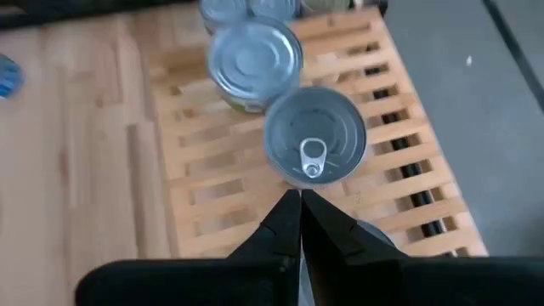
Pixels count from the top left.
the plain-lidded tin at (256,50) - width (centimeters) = 8
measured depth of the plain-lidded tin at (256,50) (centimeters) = 24
